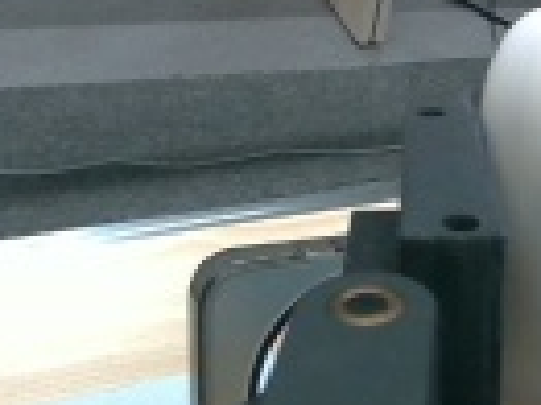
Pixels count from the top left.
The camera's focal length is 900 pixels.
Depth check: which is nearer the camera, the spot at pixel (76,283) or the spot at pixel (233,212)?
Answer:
spot at pixel (76,283)
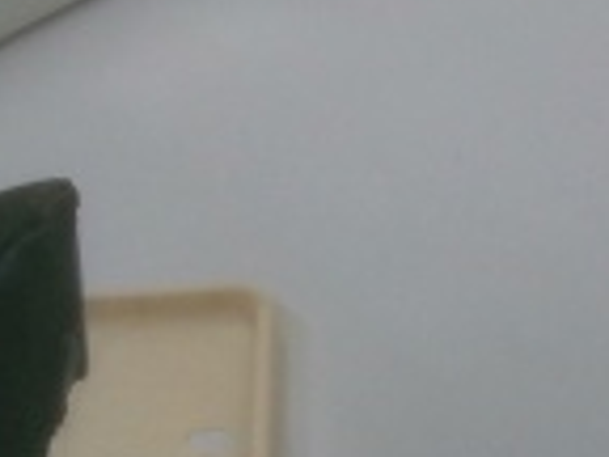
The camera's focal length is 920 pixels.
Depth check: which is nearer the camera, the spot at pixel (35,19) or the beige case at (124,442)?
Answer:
beige case at (124,442)
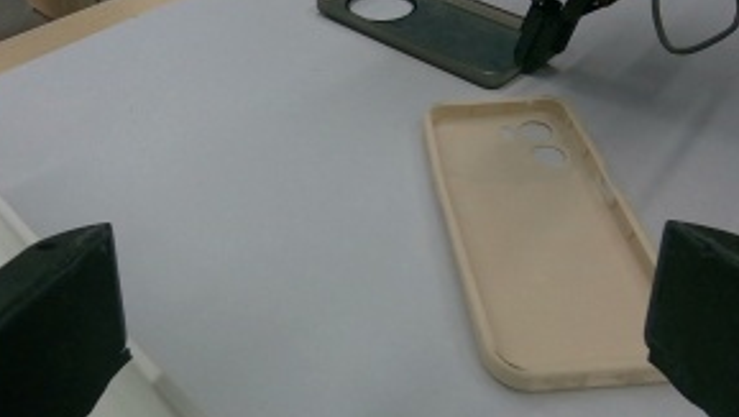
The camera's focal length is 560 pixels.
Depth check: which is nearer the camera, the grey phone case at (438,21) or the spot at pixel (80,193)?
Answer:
spot at pixel (80,193)
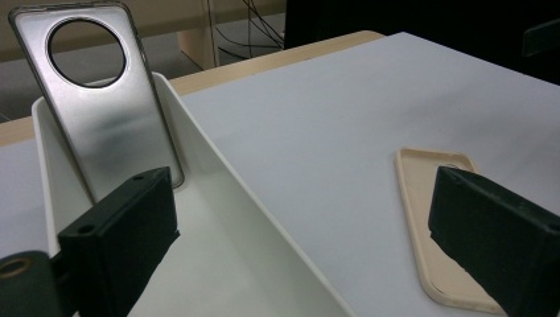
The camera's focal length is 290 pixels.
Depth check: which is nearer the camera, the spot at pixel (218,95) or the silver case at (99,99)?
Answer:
silver case at (99,99)
